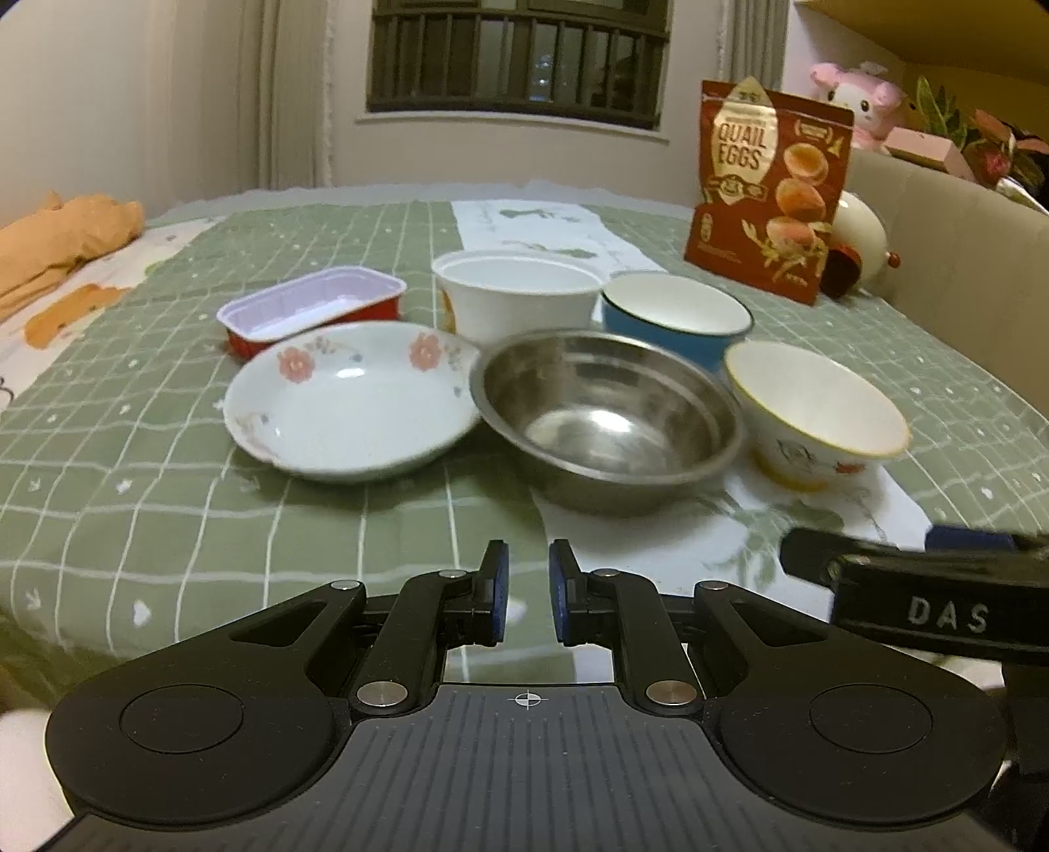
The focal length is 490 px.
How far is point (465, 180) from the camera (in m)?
2.09
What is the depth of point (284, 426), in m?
0.32
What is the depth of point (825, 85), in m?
1.07
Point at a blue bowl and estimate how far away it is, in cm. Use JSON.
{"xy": [690, 303], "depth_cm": 45.9}
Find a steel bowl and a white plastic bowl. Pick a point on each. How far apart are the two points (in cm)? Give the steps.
Steel bowl: pixel (610, 424), depth ≈ 34.7 cm
White plastic bowl: pixel (500, 294), depth ≈ 35.4 cm
Gap in the image plane ≈ 12.4 cm
Depth gap = 35.4 − 34.7 = 0.7 cm
Distance = √(gap in the image plane² + depth gap²) = √(12.4² + 0.7²) = 12.4 cm
